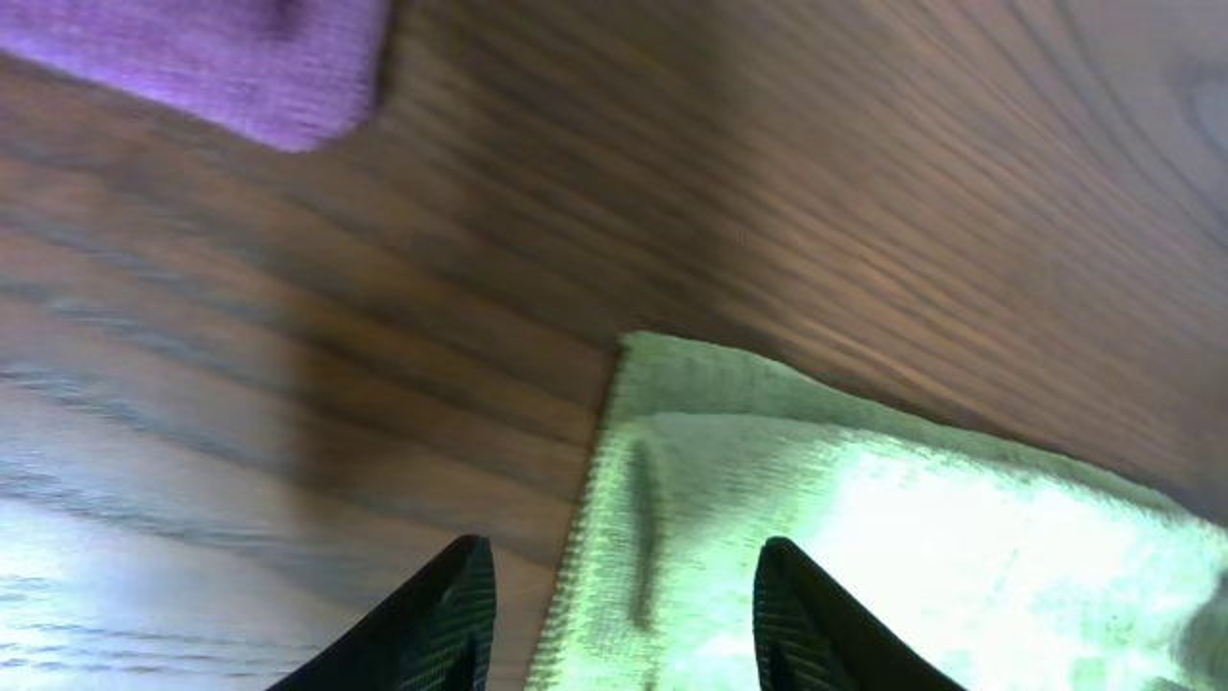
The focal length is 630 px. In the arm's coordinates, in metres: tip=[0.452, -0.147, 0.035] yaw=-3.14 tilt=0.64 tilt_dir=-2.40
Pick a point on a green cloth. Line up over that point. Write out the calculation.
Green cloth: at (1033, 567)
Going straight down, the gripper lands at: (517, 496)
Offset right in the picture ≈ 0.178 m
Offset up in the picture ≈ -0.043 m
Picture right, in the arm's axes = (cos(yaw), sin(yaw)) = (cos(-3.14), sin(-3.14)) = (-1.000, -0.002)
Picture up, in the arm's axes = (-sin(yaw), cos(yaw)) = (0.002, -1.000)
Move = offset right × picture right + offset up × picture up = 0.178 × (-1.000, -0.002) + (-0.043) × (0.002, -1.000) = (-0.178, 0.043) m
Goal = tip + move = (0.452, -0.147) + (-0.178, 0.043) = (0.274, -0.104) m
Length of the move = √((-0.178)² + 0.043²) = 0.183 m
Already lined up (within 0.02 m)? 0.183 ≥ 0.02, so no
